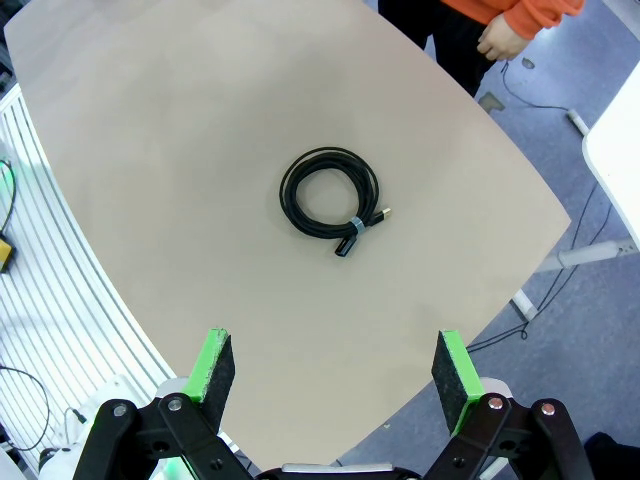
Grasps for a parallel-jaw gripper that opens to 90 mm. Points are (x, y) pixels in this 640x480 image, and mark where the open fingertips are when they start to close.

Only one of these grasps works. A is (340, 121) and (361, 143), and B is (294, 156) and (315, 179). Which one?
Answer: B

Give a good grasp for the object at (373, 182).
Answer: [[289, 240], [321, 211]]

